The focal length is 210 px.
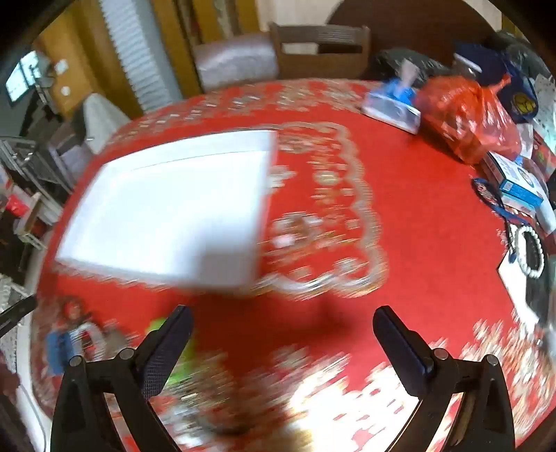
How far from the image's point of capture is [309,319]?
171mm

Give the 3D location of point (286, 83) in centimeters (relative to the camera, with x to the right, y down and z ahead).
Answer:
(1.5, -40.8, 42.5)

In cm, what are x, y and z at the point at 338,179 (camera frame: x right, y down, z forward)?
(7.0, -8.1, 24.2)

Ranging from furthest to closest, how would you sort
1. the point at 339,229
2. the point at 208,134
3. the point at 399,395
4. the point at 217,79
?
1. the point at 217,79
2. the point at 208,134
3. the point at 339,229
4. the point at 399,395

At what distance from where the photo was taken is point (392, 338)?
3.23 inches

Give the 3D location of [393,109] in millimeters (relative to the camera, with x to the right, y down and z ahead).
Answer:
(196, -238, 276)

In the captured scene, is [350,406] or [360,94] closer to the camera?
[350,406]

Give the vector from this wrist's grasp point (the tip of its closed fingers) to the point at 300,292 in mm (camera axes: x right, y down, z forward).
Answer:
(16, 3, 54)

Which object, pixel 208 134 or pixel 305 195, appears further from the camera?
pixel 208 134

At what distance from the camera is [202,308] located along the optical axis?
18.4cm

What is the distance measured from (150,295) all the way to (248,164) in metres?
0.20

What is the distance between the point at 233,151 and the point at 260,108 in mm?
153

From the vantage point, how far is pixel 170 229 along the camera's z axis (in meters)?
0.23

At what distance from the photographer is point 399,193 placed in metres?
0.23

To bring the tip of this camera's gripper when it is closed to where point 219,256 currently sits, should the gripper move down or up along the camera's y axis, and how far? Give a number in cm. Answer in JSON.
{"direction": "up", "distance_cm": 2.7}

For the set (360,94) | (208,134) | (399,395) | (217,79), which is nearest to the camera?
(399,395)

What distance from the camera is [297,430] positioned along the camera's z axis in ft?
0.41

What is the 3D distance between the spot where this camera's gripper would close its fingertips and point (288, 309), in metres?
0.05

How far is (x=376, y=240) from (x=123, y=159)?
0.42 m

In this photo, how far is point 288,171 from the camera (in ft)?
0.84

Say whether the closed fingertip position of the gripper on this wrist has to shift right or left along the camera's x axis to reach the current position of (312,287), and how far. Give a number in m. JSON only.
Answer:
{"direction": "right", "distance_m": 0.027}

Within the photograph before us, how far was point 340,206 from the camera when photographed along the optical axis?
223mm

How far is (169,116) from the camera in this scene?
0.41 m

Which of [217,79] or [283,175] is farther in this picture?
[217,79]

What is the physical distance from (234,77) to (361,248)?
0.93 metres

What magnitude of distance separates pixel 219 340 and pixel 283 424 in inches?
3.64

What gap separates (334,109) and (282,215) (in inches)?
10.59
